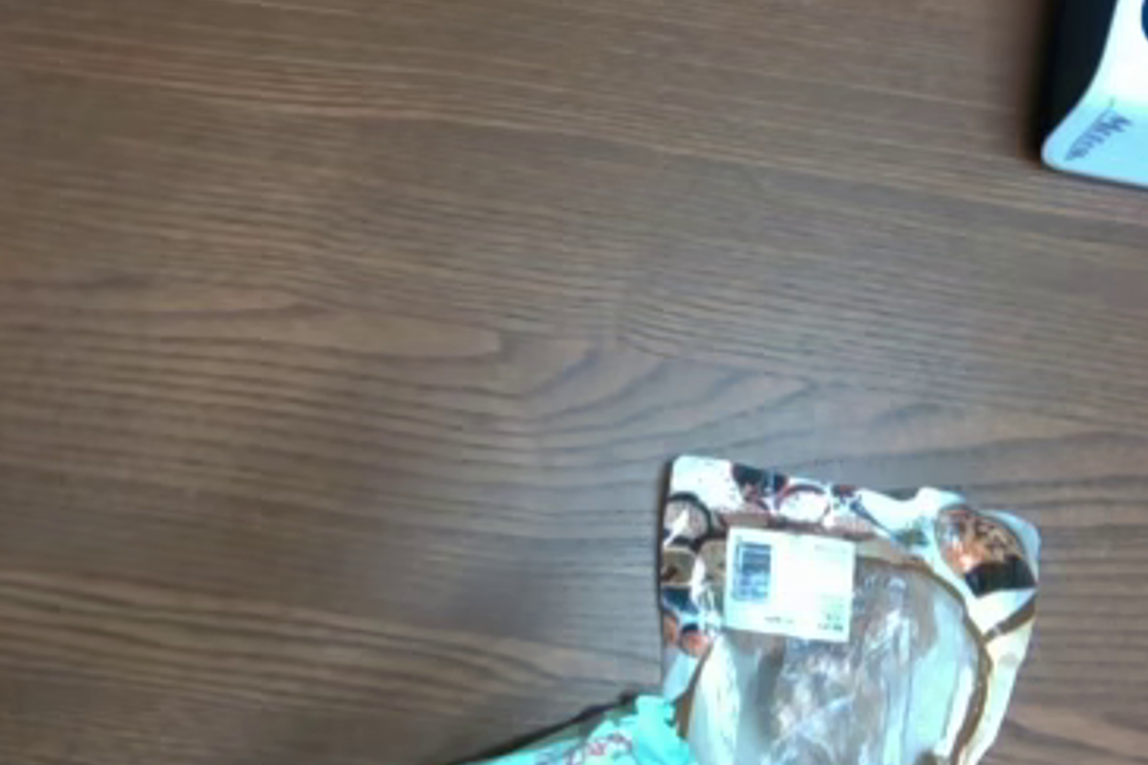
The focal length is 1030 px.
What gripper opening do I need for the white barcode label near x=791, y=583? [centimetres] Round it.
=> 5 cm
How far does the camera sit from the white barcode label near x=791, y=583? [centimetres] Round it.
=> 40 cm
